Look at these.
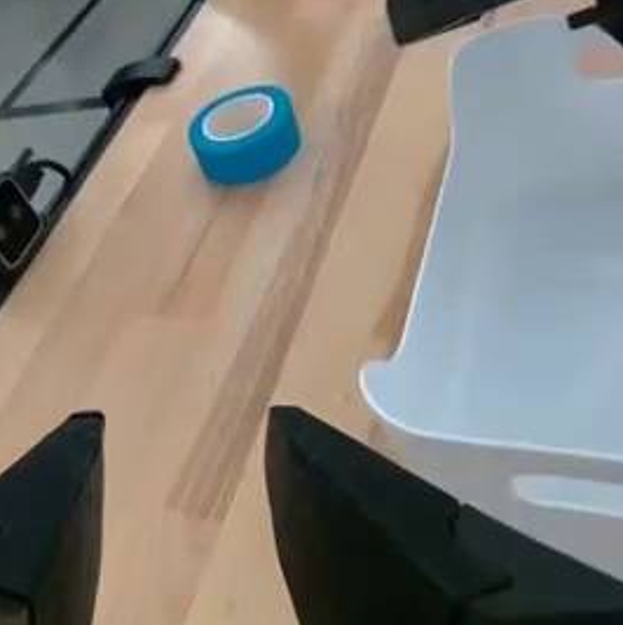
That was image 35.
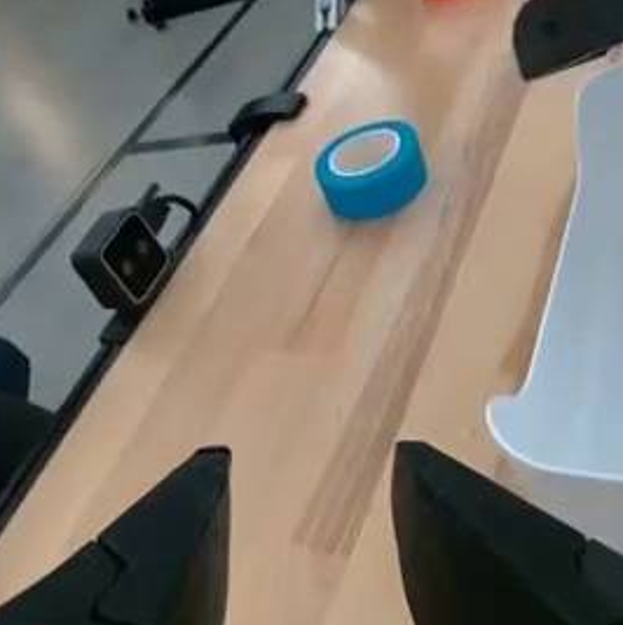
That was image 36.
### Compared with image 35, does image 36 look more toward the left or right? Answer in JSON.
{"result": "left"}

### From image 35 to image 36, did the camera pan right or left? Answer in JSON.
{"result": "left"}

